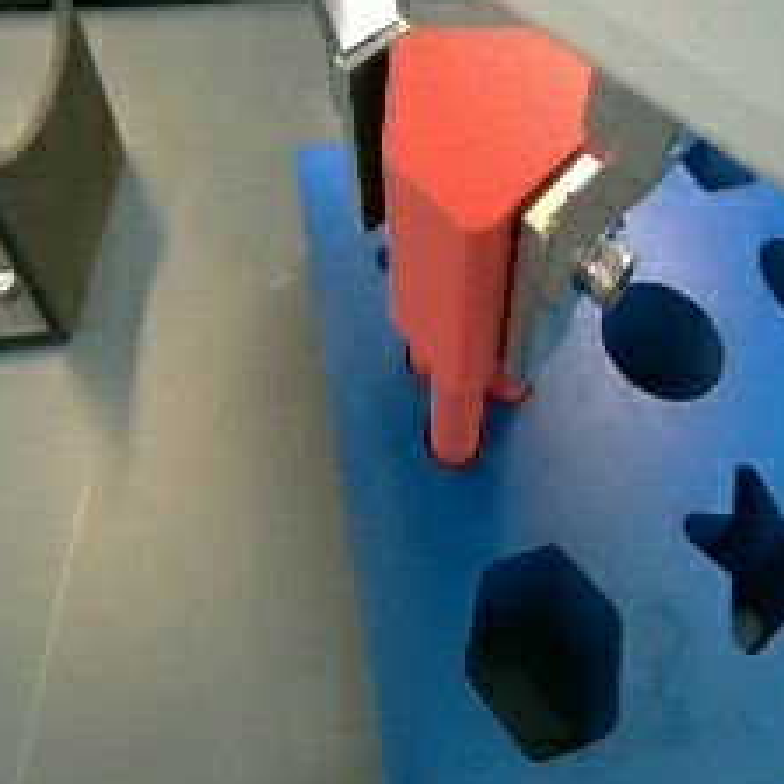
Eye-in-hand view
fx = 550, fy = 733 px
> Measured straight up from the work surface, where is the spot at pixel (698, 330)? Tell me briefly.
Its height is 41mm.
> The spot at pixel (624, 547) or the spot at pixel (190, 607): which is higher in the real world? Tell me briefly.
The spot at pixel (624, 547) is higher.
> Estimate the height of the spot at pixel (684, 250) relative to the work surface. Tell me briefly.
It's 49mm up.
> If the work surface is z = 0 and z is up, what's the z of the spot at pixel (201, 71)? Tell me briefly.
It's 0mm up.
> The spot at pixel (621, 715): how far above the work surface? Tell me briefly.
It's 50mm up.
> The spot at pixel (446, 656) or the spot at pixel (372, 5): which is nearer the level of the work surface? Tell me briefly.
The spot at pixel (446, 656) is lower.
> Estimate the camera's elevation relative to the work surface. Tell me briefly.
The camera is at 195mm.
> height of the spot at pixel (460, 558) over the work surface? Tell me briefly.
It's 49mm up.
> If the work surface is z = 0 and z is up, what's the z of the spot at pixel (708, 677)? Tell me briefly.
Its height is 49mm.
